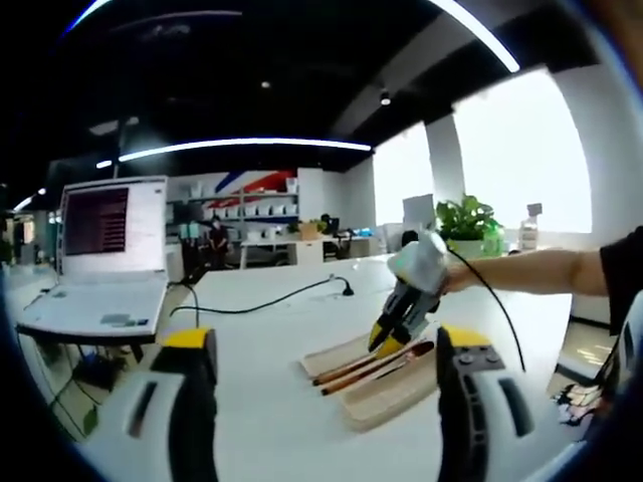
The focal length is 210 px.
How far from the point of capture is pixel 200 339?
0.268ft

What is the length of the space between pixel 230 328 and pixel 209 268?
383.1 cm

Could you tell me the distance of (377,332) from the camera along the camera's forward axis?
30.6 cm

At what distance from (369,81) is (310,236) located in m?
2.31

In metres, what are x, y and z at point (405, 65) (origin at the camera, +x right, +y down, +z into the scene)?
(0.880, -1.962, 1.670)

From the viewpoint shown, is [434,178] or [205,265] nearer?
[434,178]

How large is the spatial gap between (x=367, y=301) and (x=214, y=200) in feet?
16.27

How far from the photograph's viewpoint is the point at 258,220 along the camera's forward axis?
4.83 metres

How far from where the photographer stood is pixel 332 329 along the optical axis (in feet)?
1.38

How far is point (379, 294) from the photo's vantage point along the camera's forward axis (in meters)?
0.63

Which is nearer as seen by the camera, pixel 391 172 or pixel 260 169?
pixel 391 172

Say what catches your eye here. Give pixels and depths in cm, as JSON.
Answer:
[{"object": "case", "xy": [387, 397], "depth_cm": 20.7}]

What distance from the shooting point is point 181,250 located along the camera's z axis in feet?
10.57

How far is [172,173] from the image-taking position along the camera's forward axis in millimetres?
4029

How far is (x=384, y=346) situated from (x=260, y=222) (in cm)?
490.0

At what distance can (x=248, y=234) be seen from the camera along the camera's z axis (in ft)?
10.34

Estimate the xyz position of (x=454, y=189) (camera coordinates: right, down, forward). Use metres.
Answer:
(1.753, -0.678, 2.485)

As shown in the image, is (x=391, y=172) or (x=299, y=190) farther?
(x=299, y=190)
